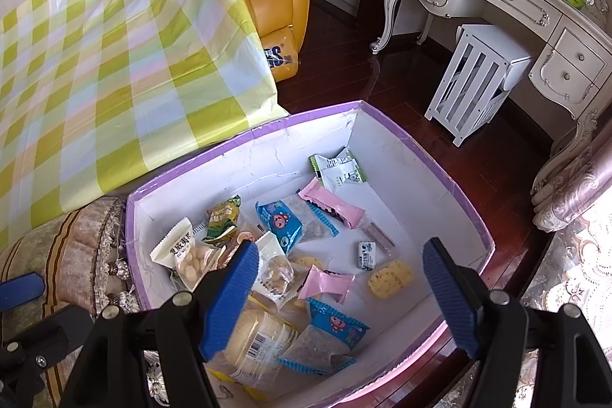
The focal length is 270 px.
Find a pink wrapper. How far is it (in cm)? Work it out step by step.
Location: (314, 191)
Opposite edges: (305, 186), (360, 220)
Span in the image = sqrt((360 - 305)^2 + (220 - 186)^2) = 65 px
Real span: about 8.5 cm
Distance = focal length * real span / span in the image = 270 * 8.5 / 65 = 35.3 cm
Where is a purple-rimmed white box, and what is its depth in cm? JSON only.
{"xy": [408, 195], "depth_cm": 34.7}
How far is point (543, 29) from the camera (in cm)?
73.7
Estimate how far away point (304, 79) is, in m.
1.279
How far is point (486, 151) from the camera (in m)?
1.203
